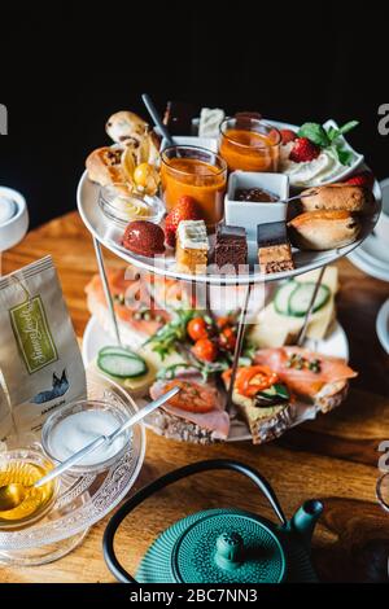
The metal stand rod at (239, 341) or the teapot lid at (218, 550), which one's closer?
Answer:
The teapot lid, it seems.
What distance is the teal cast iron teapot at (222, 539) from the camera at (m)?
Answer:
Somewhere near 0.87 meters.
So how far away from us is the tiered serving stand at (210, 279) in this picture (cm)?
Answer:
I'd say 99 centimeters.
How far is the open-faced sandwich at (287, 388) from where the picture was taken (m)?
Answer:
The depth is 1.11 meters.
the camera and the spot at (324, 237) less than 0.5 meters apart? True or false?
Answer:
false
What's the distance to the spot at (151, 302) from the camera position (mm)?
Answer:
It's roughly 1249 millimeters from the lens.
